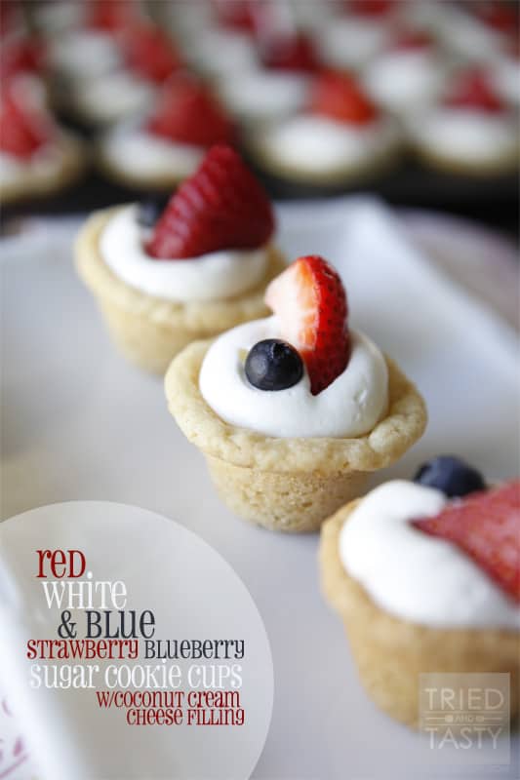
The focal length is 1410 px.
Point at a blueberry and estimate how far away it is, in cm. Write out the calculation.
Location: (450, 476)
Opposite edges: (419, 470), (485, 484)
Apparent span = √((485 - 419)² + (484 - 470)²) = 67 px
True span ≈ 1.1 cm
Distance = focal length × true span / apparent span = 1410 × 1.1 / 67 = 23.1 cm
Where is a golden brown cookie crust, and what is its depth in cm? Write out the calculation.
Location: (290, 448)
Opposite edges: (171, 410), (413, 442)
Apparent span = √((413 - 171)² + (442 - 410)²) = 244 px
True span ≈ 4.3 cm
Distance = focal length × true span / apparent span = 1410 × 4.3 / 244 = 24.8 cm
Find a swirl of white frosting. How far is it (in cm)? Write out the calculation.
Location: (297, 400)
Opposite edges: (199, 376), (386, 402)
Apparent span = √((386 - 199)² + (402 - 376)²) = 189 px
True span ≈ 3.4 cm
Distance = focal length × true span / apparent span = 1410 × 3.4 / 189 = 25.4 cm
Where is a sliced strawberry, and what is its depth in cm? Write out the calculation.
Location: (313, 317)
Opposite edges: (299, 258), (330, 383)
Apparent span = √((330 - 299)² + (383 - 258)²) = 129 px
True span ≈ 2.3 cm
Distance = focal length × true span / apparent span = 1410 × 2.3 / 129 = 25.1 cm
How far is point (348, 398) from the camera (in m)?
0.251
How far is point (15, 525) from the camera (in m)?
0.244
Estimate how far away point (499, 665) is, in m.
0.217
